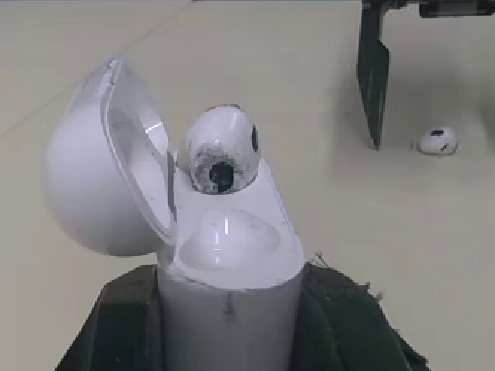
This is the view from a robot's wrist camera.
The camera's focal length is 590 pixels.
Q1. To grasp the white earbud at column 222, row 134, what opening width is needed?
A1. In reality, the white earbud at column 222, row 134 is 11 millimetres wide.

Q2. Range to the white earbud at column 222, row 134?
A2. From the viewpoint of this photo, the white earbud at column 222, row 134 is 87 millimetres away.

